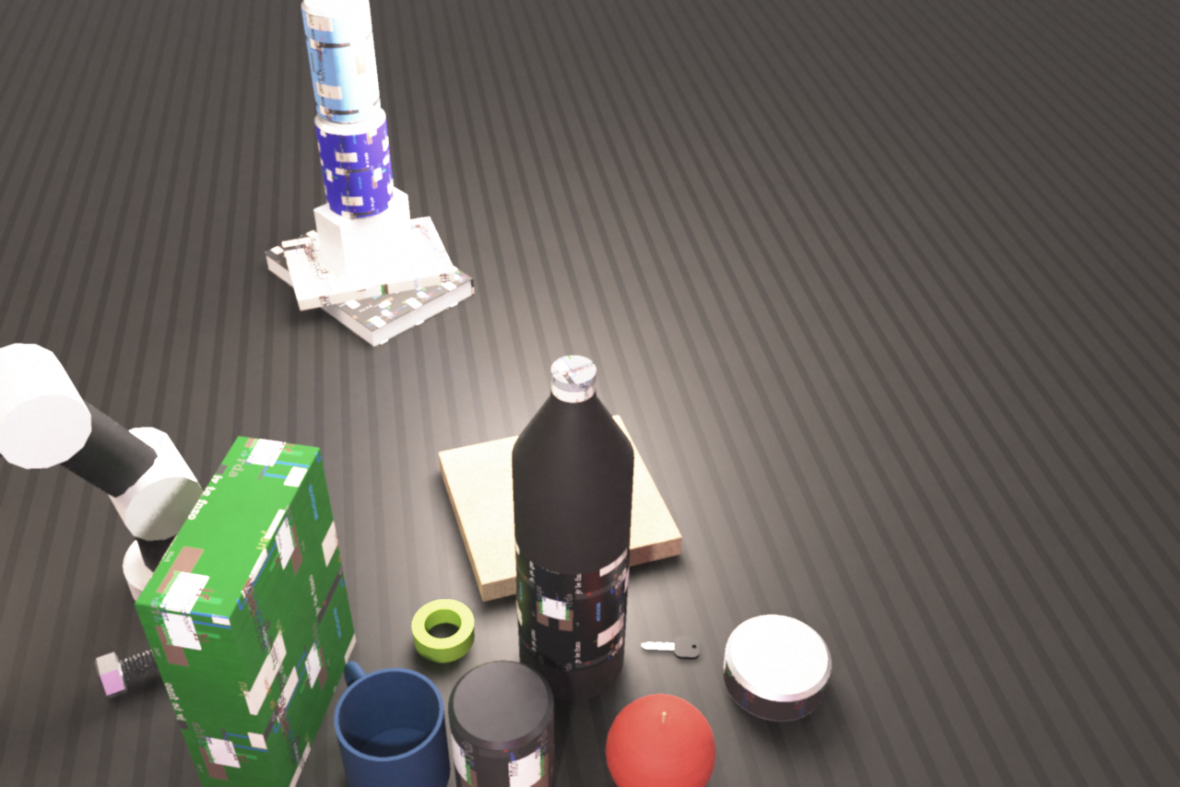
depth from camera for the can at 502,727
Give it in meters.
0.80 metres
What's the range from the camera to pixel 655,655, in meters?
0.98 metres
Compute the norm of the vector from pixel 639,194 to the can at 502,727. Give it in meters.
0.91 metres
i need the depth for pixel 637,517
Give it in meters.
1.07 metres
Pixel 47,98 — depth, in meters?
1.73 metres
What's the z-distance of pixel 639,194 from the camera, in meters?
1.55 metres
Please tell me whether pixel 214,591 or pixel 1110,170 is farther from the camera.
pixel 1110,170
